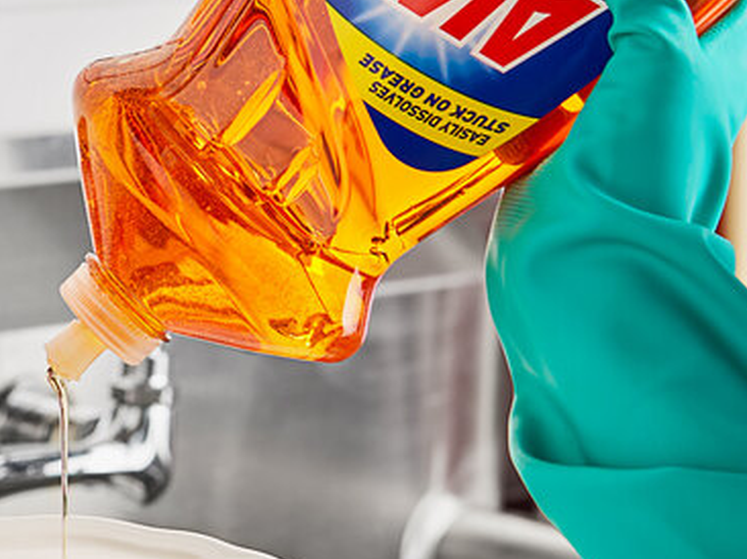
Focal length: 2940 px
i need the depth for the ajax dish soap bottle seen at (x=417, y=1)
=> 92.1 centimeters
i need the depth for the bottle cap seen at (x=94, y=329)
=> 93.3 centimeters
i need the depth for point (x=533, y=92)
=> 92.6 centimeters
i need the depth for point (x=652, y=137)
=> 90.3 centimeters
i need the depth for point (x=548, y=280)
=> 89.4 centimeters
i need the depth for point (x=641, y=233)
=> 88.2 centimeters
